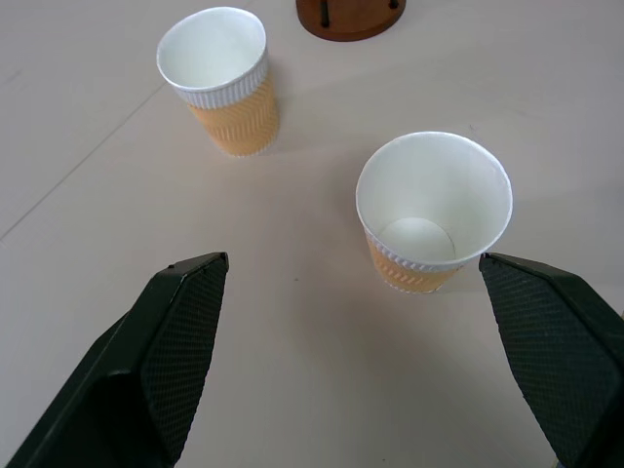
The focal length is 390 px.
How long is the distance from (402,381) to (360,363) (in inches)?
1.06

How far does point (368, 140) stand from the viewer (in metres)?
0.305

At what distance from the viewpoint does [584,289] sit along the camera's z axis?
0.072 m

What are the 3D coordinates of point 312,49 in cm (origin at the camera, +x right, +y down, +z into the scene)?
(0.1, -17.2, 35.3)

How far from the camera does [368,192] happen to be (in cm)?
21.0

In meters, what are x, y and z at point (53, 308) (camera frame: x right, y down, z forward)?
(-0.194, 0.055, 0.286)

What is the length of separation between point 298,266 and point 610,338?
0.708 feet

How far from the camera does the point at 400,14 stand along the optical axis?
1.148 ft

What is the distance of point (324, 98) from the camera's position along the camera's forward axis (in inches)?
12.89

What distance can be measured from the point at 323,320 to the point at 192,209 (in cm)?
13.6

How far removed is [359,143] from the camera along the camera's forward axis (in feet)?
1.000

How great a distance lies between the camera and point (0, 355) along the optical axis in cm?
27.7

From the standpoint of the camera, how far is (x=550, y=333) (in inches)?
2.88

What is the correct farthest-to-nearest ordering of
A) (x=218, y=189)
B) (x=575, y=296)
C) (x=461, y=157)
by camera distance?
(x=218, y=189)
(x=461, y=157)
(x=575, y=296)

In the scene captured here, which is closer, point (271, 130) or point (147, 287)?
point (147, 287)

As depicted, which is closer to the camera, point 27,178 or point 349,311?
point 349,311

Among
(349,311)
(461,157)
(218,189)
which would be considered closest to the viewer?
(461,157)

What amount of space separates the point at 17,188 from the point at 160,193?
13.8cm

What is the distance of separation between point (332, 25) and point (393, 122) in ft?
0.388

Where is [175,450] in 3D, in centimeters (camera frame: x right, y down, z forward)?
(-2.5, 4.0, 7.0)

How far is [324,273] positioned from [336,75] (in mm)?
182

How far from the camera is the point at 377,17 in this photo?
0.346 metres

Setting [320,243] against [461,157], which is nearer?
[461,157]
